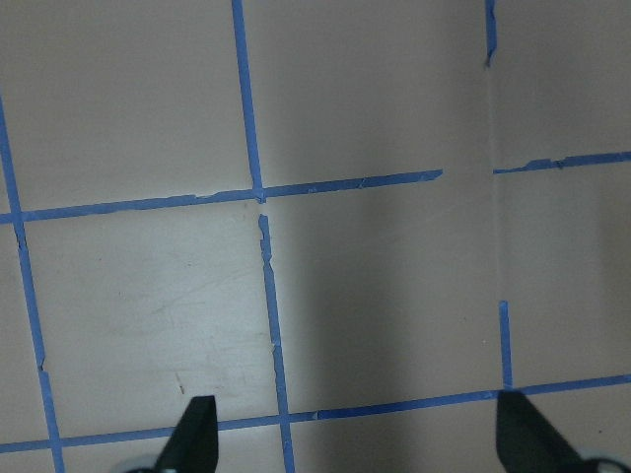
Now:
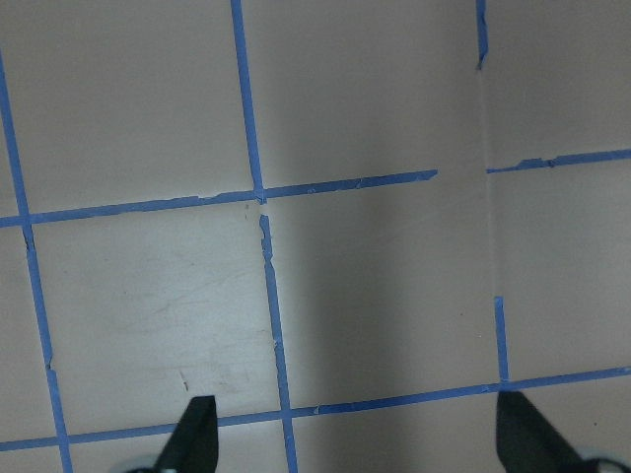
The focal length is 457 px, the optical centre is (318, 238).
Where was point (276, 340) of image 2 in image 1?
[274, 343]
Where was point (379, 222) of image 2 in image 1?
[381, 223]
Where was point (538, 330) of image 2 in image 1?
[544, 336]
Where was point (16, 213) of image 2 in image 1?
[7, 210]
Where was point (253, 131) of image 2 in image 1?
[253, 128]
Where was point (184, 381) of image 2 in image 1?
[180, 385]
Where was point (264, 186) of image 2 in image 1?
[264, 185]
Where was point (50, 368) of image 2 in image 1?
[43, 369]
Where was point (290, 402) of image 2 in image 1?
[288, 407]
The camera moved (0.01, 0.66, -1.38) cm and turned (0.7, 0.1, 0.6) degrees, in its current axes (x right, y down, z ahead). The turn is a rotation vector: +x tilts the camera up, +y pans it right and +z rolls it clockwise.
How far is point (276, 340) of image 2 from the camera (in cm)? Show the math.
Match in image 1: (274, 343)
Lens distortion: small
Corrected for the turn = (274, 343) rotated by (-0.7, -0.1, -0.6) degrees = (274, 349)
Shift in y = 349 - 340 = 9 px, too small to triangulate
Estimated depth ≈ 48.6 cm
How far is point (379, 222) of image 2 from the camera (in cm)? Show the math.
Match in image 1: (381, 223)
Lens distortion: small
Corrected for the turn = (381, 223) rotated by (-0.7, -0.1, -0.6) degrees = (380, 228)
Shift in y = 228 - 222 = 6 px, too small to triangulate
Estimated depth ≈ 47.7 cm
